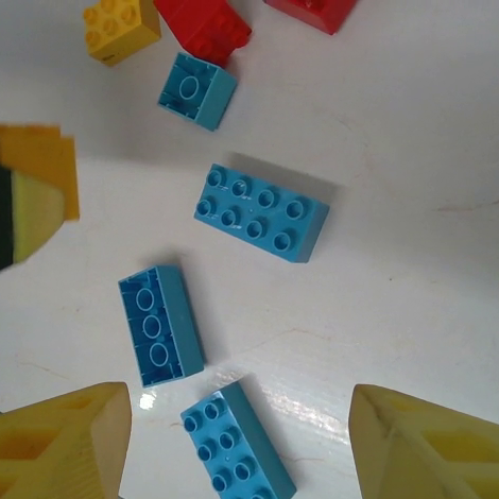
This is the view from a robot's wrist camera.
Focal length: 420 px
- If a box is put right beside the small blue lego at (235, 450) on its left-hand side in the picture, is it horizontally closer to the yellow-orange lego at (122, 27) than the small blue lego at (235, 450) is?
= yes
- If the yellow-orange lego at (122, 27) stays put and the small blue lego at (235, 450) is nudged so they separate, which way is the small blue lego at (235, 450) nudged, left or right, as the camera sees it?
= right
